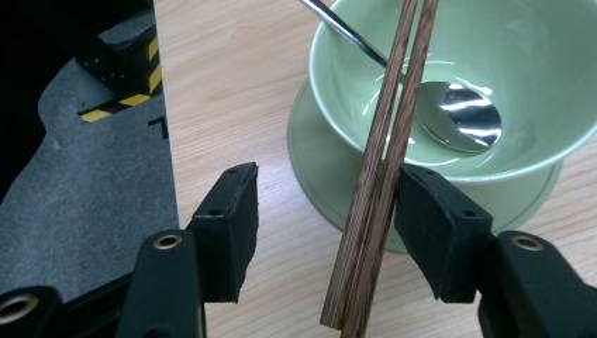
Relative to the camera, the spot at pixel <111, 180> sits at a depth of 1.027 meters.
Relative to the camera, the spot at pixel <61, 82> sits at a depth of 1.283 meters.
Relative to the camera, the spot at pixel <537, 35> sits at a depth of 0.145 meters.
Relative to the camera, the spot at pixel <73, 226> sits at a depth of 0.990 meters.
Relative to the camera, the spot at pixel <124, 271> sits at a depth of 0.893 meters.
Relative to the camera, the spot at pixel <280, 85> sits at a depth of 0.229 meters.
